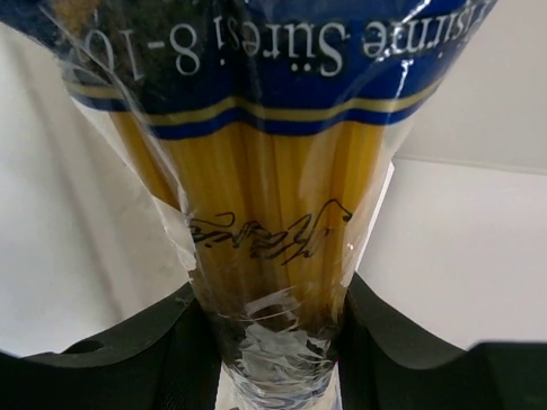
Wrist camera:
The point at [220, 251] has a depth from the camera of 0.087 m.
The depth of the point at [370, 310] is 0.095 m.
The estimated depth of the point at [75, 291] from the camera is 0.283 m.
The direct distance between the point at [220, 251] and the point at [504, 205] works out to 0.609 m.
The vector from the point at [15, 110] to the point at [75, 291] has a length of 0.113 m.
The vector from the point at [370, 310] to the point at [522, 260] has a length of 0.553 m.
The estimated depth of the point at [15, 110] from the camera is 0.239 m.
